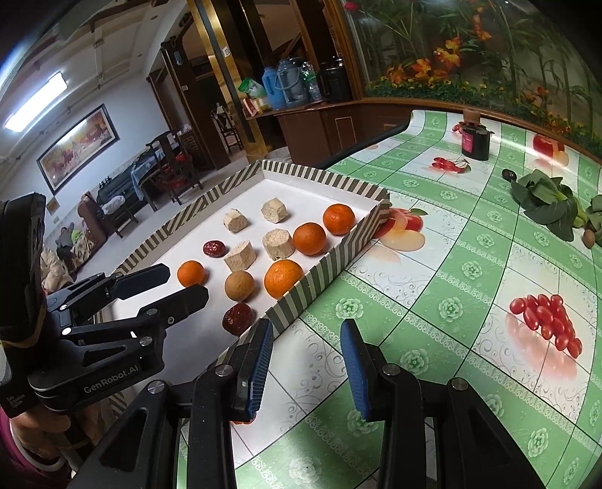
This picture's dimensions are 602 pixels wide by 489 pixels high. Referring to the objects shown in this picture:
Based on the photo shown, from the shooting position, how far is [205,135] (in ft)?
9.466

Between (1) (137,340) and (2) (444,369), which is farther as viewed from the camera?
(2) (444,369)

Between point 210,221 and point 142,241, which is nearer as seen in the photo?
point 210,221

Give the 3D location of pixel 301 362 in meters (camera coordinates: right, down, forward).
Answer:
(-0.001, 0.067, 0.156)

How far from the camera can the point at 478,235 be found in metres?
0.188

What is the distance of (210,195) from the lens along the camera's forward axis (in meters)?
0.303

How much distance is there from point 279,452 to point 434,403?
0.106 metres

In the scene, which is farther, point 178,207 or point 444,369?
point 178,207

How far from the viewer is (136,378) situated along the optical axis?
0.082 metres

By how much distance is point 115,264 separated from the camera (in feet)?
7.144

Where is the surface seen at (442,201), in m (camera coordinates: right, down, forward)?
(0.170, -0.081, 0.237)

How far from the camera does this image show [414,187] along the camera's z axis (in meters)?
0.271

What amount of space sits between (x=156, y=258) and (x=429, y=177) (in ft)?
1.328

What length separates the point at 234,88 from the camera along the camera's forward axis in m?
1.519

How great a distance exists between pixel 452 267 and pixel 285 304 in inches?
5.76

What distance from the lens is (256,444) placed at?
11.9 cm

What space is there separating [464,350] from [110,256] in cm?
357.9
